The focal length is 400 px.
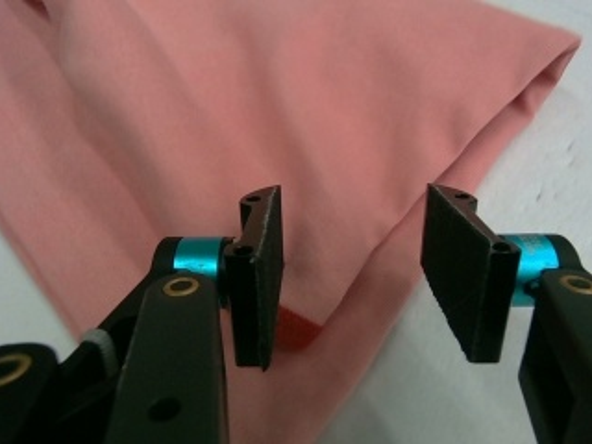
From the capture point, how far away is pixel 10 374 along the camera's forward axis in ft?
0.174

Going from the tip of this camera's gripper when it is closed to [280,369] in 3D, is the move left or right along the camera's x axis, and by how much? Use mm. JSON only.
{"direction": "left", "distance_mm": 18}

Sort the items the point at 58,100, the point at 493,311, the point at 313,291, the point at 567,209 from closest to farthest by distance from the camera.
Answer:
the point at 493,311
the point at 313,291
the point at 567,209
the point at 58,100

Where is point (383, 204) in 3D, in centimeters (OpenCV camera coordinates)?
(2.6, -0.5, 11.6)

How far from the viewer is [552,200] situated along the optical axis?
13.0 centimetres

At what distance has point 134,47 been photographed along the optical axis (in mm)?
163

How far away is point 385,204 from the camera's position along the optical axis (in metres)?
0.116

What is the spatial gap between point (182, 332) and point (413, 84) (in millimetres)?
120

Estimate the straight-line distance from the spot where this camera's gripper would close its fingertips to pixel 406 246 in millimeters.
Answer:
17

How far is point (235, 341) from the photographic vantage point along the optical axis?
75 millimetres

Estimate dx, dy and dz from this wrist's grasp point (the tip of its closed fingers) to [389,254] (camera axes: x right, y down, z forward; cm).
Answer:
(1.1, 0.2, -0.4)

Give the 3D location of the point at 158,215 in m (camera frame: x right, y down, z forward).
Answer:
(-0.043, -0.002, 0.127)

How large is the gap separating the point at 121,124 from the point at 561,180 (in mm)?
156

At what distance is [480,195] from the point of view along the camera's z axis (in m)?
0.132

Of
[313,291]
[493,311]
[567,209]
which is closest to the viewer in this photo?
[493,311]

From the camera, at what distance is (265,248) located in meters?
0.079

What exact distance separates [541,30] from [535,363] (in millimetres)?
152

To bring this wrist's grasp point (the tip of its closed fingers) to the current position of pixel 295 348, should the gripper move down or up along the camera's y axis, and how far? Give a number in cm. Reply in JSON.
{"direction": "down", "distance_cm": 3.0}

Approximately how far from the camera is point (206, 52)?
0.170m

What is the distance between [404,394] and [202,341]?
0.069 metres

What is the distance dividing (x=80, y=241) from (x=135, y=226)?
2.3cm

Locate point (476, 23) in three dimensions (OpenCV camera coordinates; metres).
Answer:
(0.073, -0.081, 0.159)

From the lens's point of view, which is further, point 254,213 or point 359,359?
point 359,359

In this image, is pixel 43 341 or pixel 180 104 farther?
pixel 180 104

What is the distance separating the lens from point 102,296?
12.7 cm

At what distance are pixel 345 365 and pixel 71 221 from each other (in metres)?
0.105

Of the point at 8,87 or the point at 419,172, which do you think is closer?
the point at 419,172
